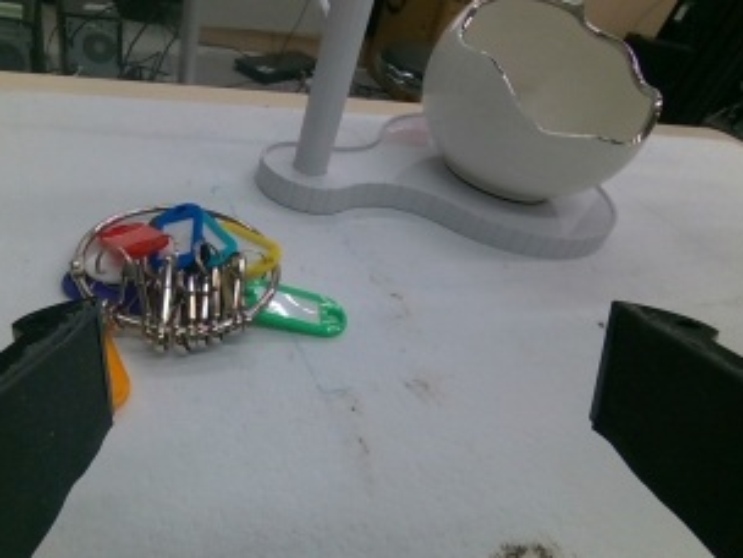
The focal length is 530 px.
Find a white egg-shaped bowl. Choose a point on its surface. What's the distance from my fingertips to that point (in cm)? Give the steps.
Where the fingertips would meet: pixel (343, 329), depth ~ 11.4 cm
White egg-shaped bowl: pixel (541, 104), depth ~ 36.9 cm
Forward = object depth - fingertip depth = 36.9 - 11.4 = 25.5 cm
Right of the fingertips ~ 16.0 cm
Down from the fingertips ~ -14.0 cm
Total distance = sqrt(forward**2 + right**2 + down**2) = sqrt(25.5**2 + 16.0**2 + (-14.0)**2) = 33.2 cm
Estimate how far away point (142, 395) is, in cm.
18.7
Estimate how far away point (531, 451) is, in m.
0.205
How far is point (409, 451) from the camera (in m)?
0.193
